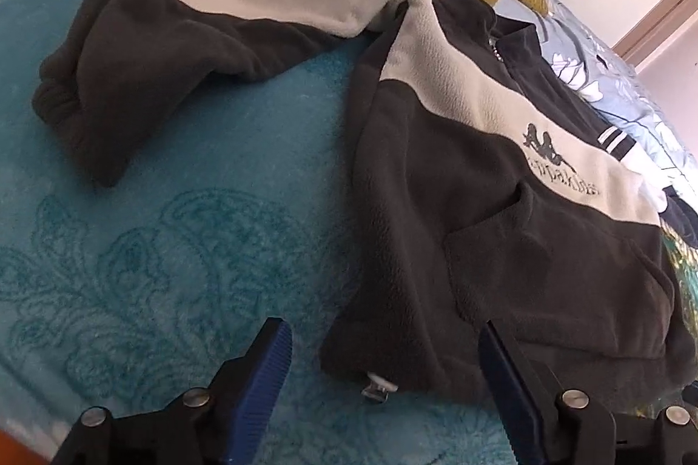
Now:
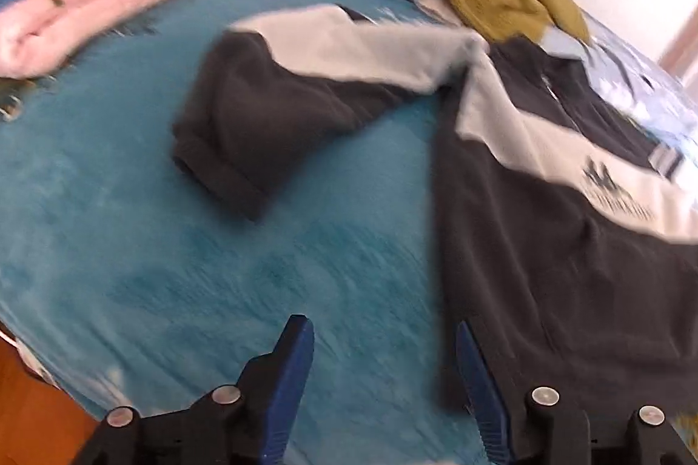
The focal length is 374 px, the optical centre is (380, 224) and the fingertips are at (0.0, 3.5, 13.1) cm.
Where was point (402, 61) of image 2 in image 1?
[327, 1]
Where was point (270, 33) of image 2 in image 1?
out of view
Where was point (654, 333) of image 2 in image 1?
[591, 318]
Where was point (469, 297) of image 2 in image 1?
[384, 269]
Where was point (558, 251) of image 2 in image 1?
[483, 209]
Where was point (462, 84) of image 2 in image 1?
[395, 30]
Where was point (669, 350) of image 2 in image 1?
[609, 339]
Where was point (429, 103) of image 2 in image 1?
[353, 52]
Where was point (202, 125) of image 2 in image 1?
[66, 68]
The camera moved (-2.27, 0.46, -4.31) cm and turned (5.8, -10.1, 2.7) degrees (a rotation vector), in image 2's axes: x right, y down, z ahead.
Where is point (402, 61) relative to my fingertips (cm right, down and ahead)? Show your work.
Match in image 1: (327, 1)
Lens distortion: too large to triangulate
Depth by eye ≈ 31.0 cm
Right of the camera ≈ 2.0 cm
Down from the camera ≈ -14.5 cm
Offset = (right, down, depth) - fingertips = (2.0, -14.5, 31.0) - (0.0, 3.5, 13.1) = (2.0, -18.0, 17.9) cm
Would the fingertips close on that exact spot? no
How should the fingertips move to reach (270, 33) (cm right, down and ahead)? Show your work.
Match in image 1: out of view, so can't triangulate
Depth by eye ≈ 26.5 cm
Right of the camera ≈ -9.0 cm
Down from the camera ≈ -15.5 cm
Offset = (right, down, depth) - fingertips = (-9.0, -15.5, 26.5) - (0.0, 3.5, 13.1) = (-9.0, -19.0, 13.4) cm
Would the fingertips close on that exact spot? no
